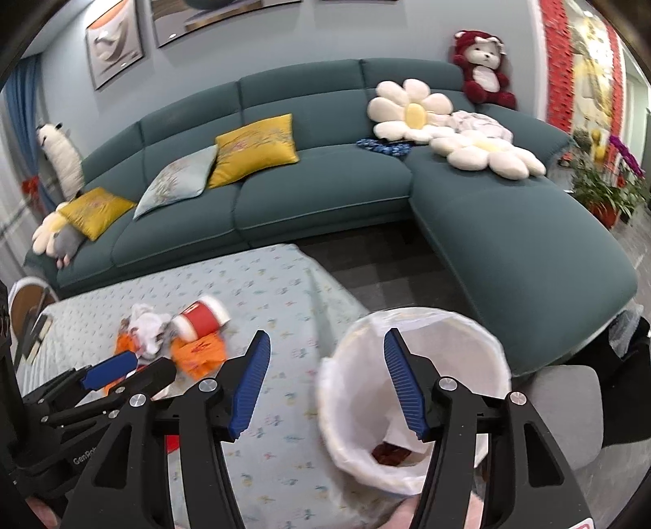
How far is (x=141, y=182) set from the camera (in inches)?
47.98

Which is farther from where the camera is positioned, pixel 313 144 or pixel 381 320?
pixel 313 144

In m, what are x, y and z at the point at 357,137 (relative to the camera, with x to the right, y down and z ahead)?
(0.159, -0.728, 1.205)

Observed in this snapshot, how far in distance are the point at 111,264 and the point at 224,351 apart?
1.092 meters

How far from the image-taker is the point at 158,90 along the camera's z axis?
3.438 ft

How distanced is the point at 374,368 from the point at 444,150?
2.864ft

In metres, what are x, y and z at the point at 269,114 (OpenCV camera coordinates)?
(-0.315, -0.875, 1.166)

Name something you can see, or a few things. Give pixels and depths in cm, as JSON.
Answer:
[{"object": "bin", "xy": [370, 400], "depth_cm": 39.7}]

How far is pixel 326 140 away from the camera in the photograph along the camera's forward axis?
1.204 meters

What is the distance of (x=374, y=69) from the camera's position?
1.100 m

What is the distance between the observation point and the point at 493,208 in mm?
600

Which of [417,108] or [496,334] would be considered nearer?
[496,334]

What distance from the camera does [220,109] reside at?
3.778ft

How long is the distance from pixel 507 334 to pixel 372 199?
66.3cm

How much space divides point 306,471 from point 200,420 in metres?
0.263

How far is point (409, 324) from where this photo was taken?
1.140 feet

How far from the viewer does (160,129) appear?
3.724 feet

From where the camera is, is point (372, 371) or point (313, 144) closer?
point (372, 371)
